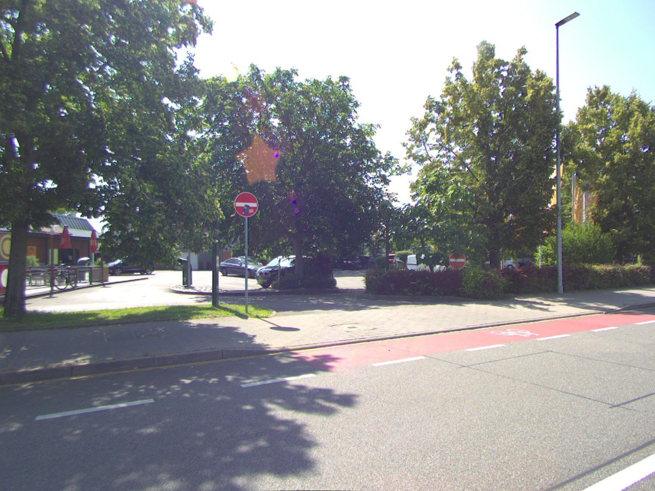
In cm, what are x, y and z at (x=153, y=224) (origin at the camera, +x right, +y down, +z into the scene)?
(-321, -38, 730)

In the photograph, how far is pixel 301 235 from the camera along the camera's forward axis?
2132 centimetres

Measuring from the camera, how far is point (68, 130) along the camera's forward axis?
7.04m

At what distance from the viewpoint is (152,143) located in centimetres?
777

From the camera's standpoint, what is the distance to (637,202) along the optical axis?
2357cm

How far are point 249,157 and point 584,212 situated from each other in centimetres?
1921

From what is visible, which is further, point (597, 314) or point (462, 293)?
point (462, 293)

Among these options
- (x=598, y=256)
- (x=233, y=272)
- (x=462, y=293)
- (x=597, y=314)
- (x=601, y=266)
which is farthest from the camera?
(x=233, y=272)

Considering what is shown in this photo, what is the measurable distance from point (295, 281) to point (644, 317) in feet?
44.0

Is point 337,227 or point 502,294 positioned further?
point 337,227

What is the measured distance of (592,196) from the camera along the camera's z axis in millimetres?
23662

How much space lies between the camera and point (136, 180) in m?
7.29

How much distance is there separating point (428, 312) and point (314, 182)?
356 inches

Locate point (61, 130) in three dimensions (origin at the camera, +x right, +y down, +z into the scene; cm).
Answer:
(-524, -218, 776)

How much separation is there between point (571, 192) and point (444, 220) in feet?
38.5

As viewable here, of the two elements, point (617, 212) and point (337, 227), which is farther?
point (617, 212)

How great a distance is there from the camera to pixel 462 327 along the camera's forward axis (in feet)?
28.7

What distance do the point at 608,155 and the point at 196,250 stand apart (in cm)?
2459

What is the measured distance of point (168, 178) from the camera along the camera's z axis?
7839 mm

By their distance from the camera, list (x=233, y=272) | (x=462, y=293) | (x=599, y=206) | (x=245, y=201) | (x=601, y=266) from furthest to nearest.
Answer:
(x=233, y=272) > (x=599, y=206) > (x=601, y=266) > (x=462, y=293) > (x=245, y=201)

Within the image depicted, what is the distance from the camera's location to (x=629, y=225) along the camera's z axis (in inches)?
920

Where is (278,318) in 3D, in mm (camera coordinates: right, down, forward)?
(-1149, 1622, 9316)

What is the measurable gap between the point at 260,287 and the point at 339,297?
5.75 meters
